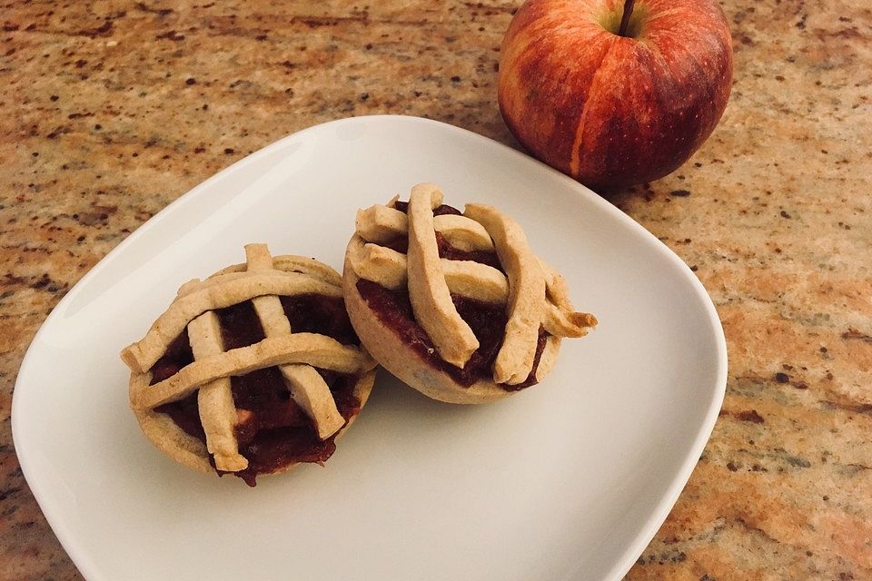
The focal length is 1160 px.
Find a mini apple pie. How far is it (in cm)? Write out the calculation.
Location: (252, 368)
Endpoints: (141, 426), (346, 317)
Size in pixels = sqrt((346 - 141)^2 + (426 - 317)^2) = 232 px
True size: about 6.7 cm
Distance = focal length * true size / size in pixels = 1160 * 6.7 / 232 = 33.5 cm
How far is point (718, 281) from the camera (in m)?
0.407
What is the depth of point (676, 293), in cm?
37.3
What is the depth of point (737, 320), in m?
0.395
